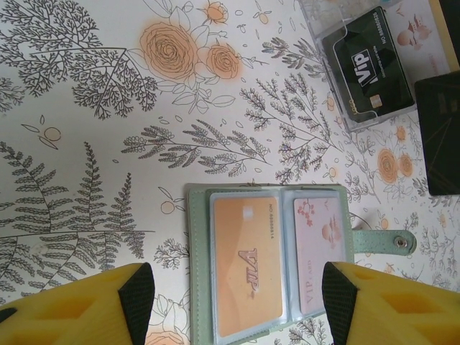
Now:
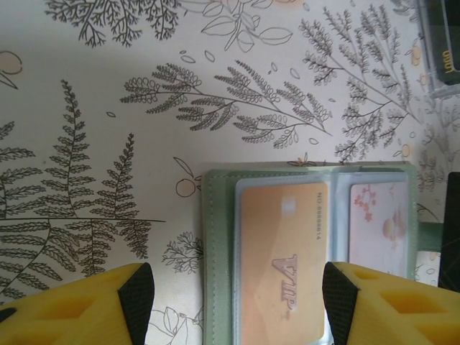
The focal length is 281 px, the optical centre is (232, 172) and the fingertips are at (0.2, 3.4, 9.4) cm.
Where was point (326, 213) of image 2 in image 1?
[277, 219]
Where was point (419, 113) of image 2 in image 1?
[339, 144]
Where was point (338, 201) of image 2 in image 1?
[285, 211]
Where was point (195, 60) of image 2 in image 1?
[169, 122]
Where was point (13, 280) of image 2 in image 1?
[54, 274]
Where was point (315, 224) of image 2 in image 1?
[269, 227]
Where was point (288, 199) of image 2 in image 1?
[247, 208]
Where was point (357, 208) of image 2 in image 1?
[300, 216]
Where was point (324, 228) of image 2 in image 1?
[276, 230]
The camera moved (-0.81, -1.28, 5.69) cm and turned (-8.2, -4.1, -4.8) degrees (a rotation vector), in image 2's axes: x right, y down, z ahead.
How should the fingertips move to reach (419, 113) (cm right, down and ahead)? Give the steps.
Match in image 1: (339, 144)
Lens distortion: small
Without the rotation = (339, 144) rotated by (8.2, 4.1, 4.8) degrees = (369, 112)
Parallax in x = 369 - 419 = -50 px
Pixels from centre = 369 - 232 = 137 px
Depth = (focal length × move right - pixels from centre × move ahead) / parallax = (281 × (-0.81) - 137 × 5.69) / (-50) = (-227.61 - 779.53) / (-50) = -1007.14 / (-50) = 20.1 cm
Right of the camera ≈ 13.5 cm
Down from the camera ≈ -4.4 cm
From the fingertips = (right, down, depth) - fingertips = (13.5, -4.4, 20.1) - (0.2, 3.4, 9.4) = (13.3, -7.8, 10.7) cm
Between the fingers? no
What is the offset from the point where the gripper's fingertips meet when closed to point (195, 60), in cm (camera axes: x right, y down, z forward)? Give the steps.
Match in image 1: (169, 122)
Lens distortion: small
Without the rotation = (169, 122) rotated by (8.2, 4.1, 4.8) degrees = (194, 76)
Parallax in y = 76 - 60 = 16 px
Pixels from centre = 76 - 172 = -96 px
Depth = (focal length × move down - pixels from centre × move ahead) / parallax = (281 × (-1.28) - (-96) × 5.69) / 16 = (-359.68 - (-546.24)) / 16 = 186.56 / 16 = 11.7 cm
Right of the camera = (x - centre x) × depth / focal length = (195 - 232) × 11.7 / 281 = -1.5 cm
Down from the camera = (y - centre y) × depth / focal length = (60 - 172) × 11.7 / 281 = -4.7 cm
From the fingertips = (right, down, depth) - fingertips = (-1.5, -4.7, 11.7) - (0.2, 3.4, 9.4) = (-1.7, -8.1, 2.3) cm
Between the fingers? no
